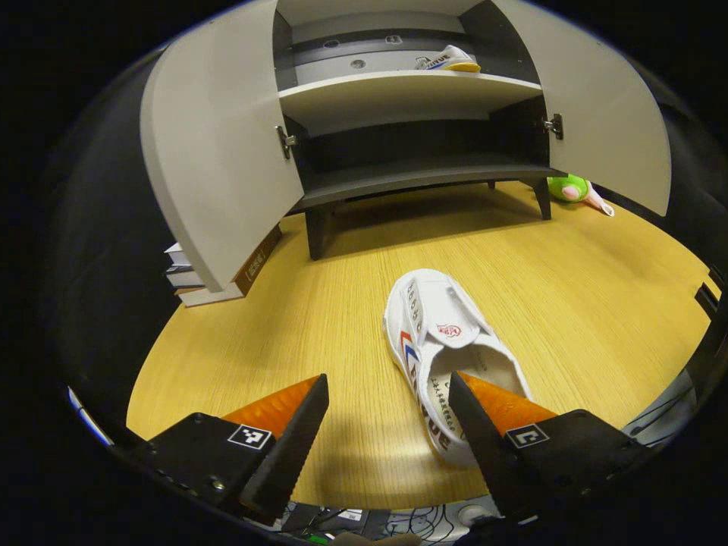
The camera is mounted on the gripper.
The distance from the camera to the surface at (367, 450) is 148 mm.
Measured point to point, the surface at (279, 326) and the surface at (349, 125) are 504 mm apart.
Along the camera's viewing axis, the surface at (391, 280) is 330 mm out.
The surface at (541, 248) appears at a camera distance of 301 mm.
